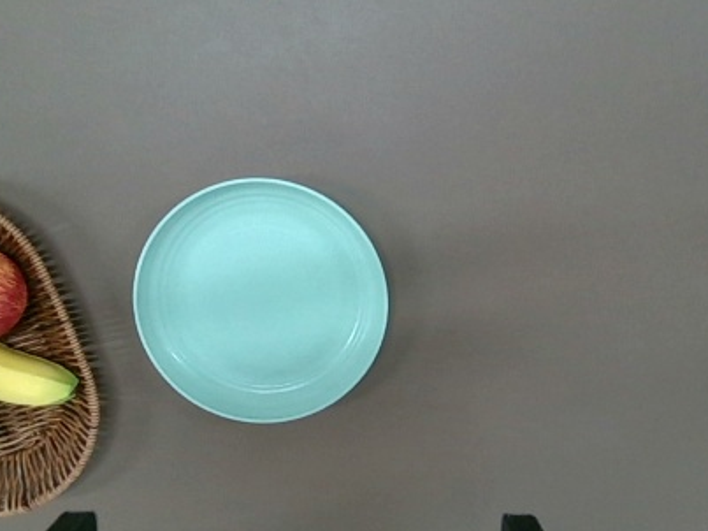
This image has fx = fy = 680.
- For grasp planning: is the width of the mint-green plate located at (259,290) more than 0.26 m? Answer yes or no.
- no
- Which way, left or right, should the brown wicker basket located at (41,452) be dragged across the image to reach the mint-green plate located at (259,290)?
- right
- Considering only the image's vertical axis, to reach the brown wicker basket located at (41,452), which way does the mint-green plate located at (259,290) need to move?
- down
